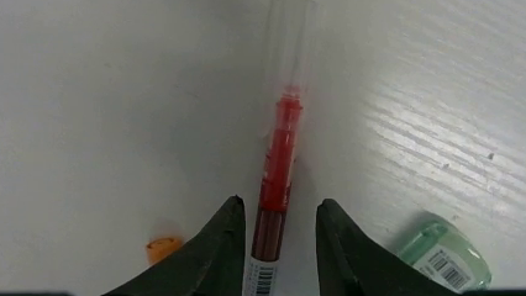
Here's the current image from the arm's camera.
Question: What's the remaining forward stroke to the red pen at (293,14), in centimetres? Roughly is fine. Just the number.
Answer: 5

